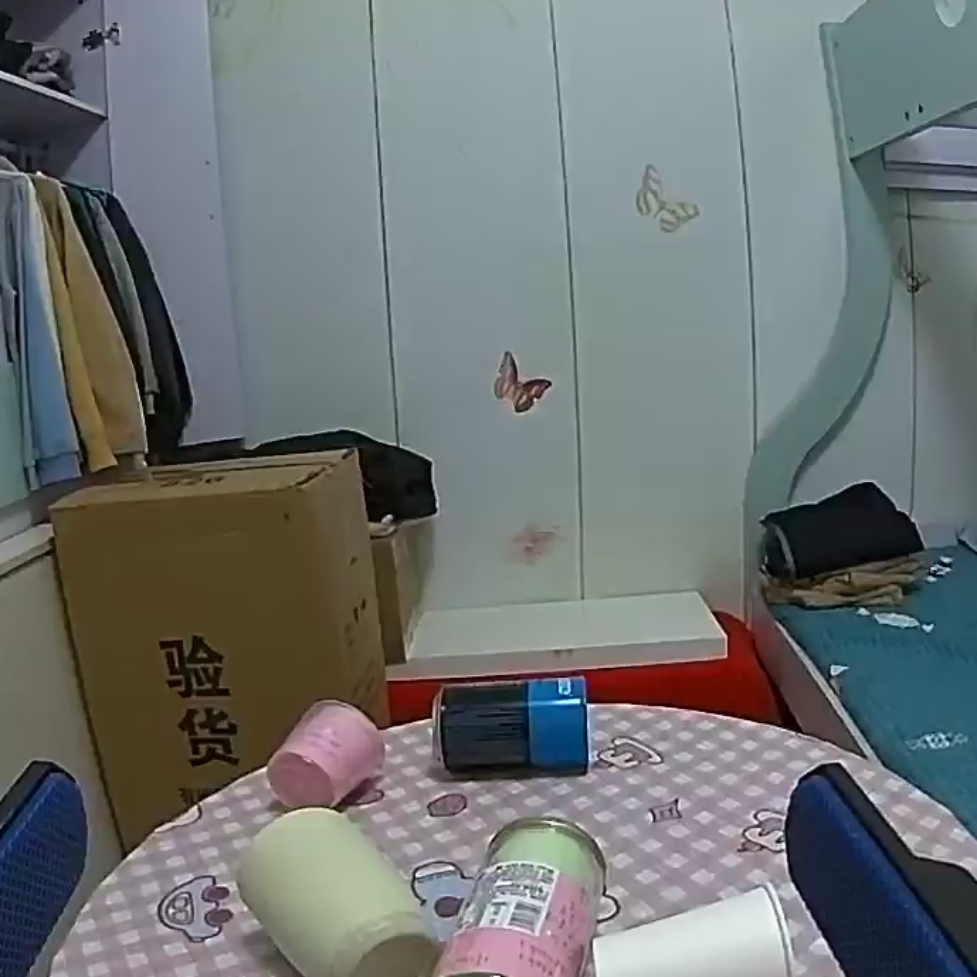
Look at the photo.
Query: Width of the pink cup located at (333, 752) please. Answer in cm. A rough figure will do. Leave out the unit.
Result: 6
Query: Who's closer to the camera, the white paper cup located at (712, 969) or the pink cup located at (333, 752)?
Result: white paper cup
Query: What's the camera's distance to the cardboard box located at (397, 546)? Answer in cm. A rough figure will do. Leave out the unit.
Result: 176
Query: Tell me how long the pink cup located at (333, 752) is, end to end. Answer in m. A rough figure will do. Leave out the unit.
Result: 0.09
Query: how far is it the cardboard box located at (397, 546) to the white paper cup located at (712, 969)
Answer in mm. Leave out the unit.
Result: 1440
